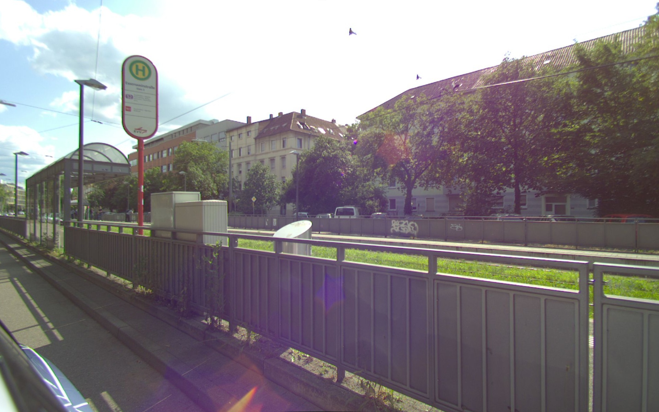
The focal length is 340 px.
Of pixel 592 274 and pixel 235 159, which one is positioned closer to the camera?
pixel 592 274

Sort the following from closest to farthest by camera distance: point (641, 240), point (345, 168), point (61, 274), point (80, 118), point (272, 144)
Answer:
point (61, 274) → point (80, 118) → point (641, 240) → point (345, 168) → point (272, 144)

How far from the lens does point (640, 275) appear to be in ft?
24.9

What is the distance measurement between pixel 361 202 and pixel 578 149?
1743 cm

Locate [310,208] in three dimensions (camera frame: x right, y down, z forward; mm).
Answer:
(-1582, 381, 38321)

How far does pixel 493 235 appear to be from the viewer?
12.5 metres

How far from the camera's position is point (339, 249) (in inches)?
548

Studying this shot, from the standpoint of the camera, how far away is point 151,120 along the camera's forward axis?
5.89 m

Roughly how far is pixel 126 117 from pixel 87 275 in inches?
127

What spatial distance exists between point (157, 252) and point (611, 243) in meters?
12.2

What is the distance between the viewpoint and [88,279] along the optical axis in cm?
651

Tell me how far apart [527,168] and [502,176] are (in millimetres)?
5694

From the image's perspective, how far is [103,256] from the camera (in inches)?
257

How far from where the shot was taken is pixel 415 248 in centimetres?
1187

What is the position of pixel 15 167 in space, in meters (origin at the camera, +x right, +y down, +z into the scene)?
(-17.42, -2.04, 19.33)

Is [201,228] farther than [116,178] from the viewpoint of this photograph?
No

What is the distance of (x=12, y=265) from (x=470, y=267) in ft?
41.9

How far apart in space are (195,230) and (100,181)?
10399 millimetres

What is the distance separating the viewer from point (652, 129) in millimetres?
17792

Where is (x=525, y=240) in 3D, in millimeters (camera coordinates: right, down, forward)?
(6893, 1182, 11741)

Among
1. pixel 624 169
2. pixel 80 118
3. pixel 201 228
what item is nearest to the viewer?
pixel 201 228

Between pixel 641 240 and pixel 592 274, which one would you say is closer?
pixel 592 274

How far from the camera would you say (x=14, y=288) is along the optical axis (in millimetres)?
6593
